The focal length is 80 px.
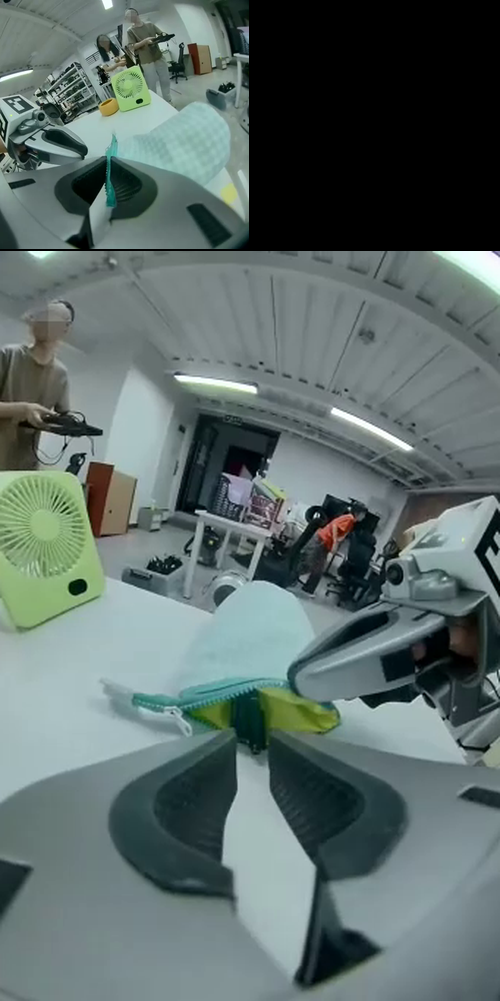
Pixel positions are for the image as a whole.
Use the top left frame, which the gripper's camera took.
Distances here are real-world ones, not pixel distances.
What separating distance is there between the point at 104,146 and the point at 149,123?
142mm

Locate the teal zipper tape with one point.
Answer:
(113, 147)

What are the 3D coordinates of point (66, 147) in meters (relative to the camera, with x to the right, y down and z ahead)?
(-0.100, 0.042, 0.119)

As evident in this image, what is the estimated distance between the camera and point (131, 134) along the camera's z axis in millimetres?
223

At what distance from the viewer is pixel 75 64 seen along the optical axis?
2.104 metres

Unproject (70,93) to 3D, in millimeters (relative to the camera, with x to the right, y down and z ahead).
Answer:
(-2275, -1317, 2851)

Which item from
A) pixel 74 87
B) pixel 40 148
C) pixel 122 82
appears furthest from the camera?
pixel 74 87

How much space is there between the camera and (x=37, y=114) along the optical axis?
105mm

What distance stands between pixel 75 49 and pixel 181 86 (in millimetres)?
3894

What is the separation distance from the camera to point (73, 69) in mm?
2162

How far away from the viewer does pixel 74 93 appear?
2766 millimetres

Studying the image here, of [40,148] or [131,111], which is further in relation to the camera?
[131,111]

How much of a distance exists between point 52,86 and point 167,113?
411.5cm

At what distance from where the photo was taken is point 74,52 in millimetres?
2150

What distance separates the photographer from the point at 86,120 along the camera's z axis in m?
0.458

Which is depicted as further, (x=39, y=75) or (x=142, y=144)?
(x=39, y=75)

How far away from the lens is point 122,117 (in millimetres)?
317

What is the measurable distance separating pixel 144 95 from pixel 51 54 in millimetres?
3943
